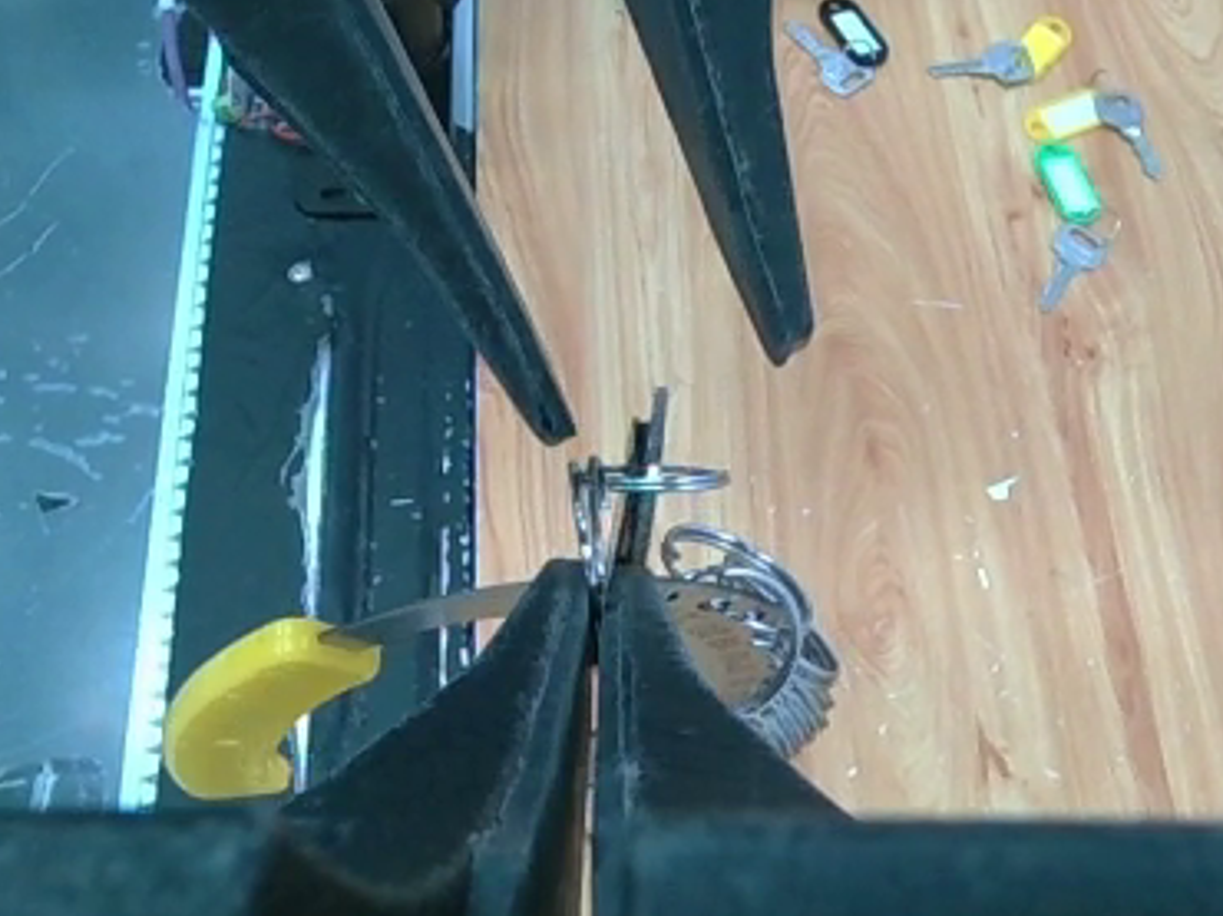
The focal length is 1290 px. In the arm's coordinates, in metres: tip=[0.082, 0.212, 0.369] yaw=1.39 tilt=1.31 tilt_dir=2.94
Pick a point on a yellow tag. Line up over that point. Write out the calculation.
Yellow tag: at (236, 709)
Where the gripper would land: (553, 896)
Gap right in the picture ~ -0.049 m
Gap up in the picture ~ -0.006 m, after correcting for the viewing angle (in raw pixels, the point is above the landing spot)
Picture right, in the arm's axes = (cos(yaw), sin(yaw)) = (cos(1.39), sin(1.39)) = (0.180, 0.984)
Picture up, in the arm's axes = (-sin(yaw), cos(yaw)) = (-0.984, 0.180)
Move = gap right * picture right + gap up * picture up = -0.049 * (0.180, 0.984) + (-0.006) * (-0.984, 0.180) = (-0.003, -0.049) m
Goal = tip + move = (0.082, 0.212) + (-0.003, -0.049) = (0.079, 0.163) m
Length of the move = sqrt((-0.003)**2 + (-0.049)**2) = 0.049 m
Lined up before the move (within 0.02 m)? 0.049 >= 0.02, so no
